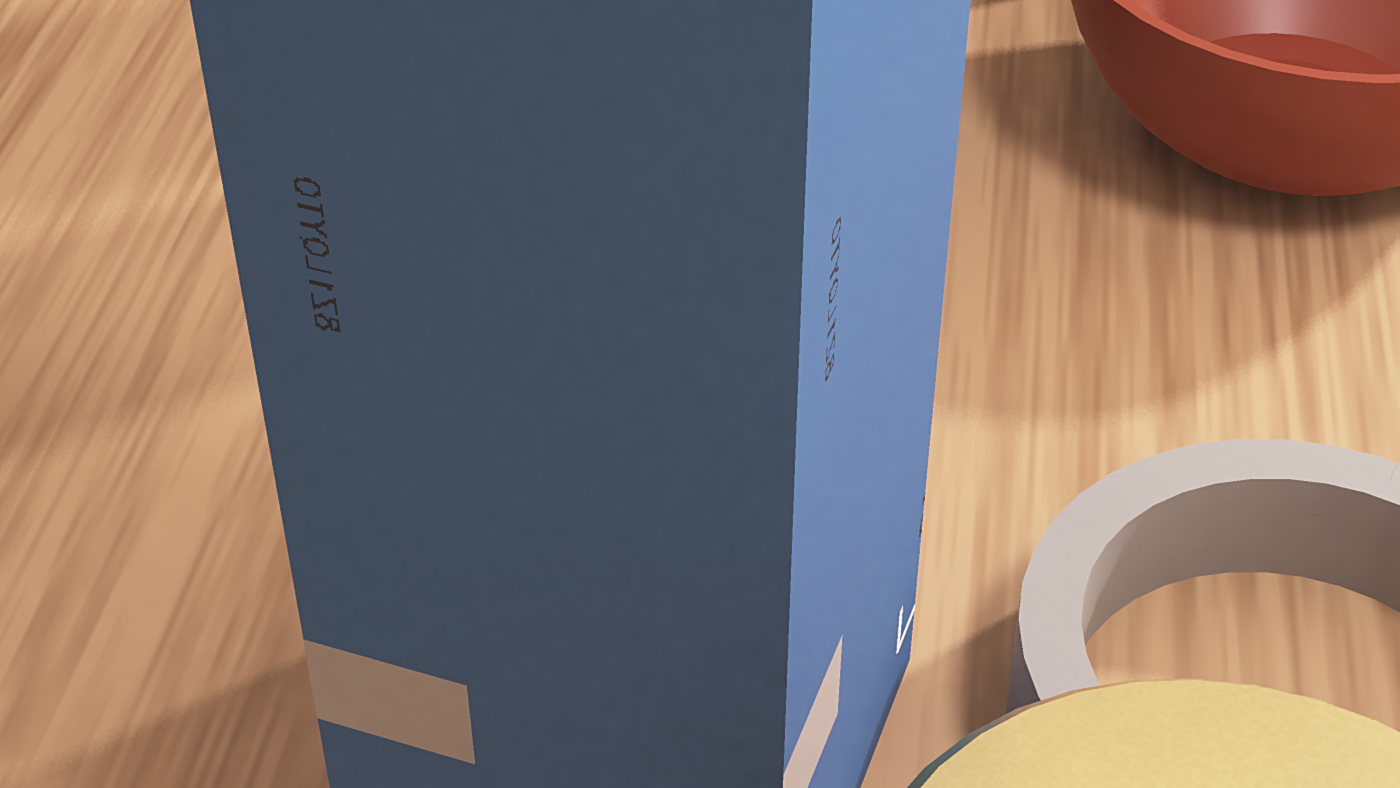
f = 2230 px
Give an estimate of the distance between pixel x=712, y=589 and pixel x=424, y=427.
(A) 1.3 centimetres (B) 2.4 centimetres (C) 4.2 centimetres
(C)
In this picture, how far from the camera is pixel x=424, y=427?
(A) 60.9 centimetres (B) 28.5 centimetres
(B)
Distance of pixel x=719, y=225 from the lens?
(A) 24.6 centimetres (B) 36.8 centimetres
(A)
What's the distance from my viewpoint to pixel x=712, y=589?
(A) 28.5 centimetres (B) 19.8 centimetres
(A)
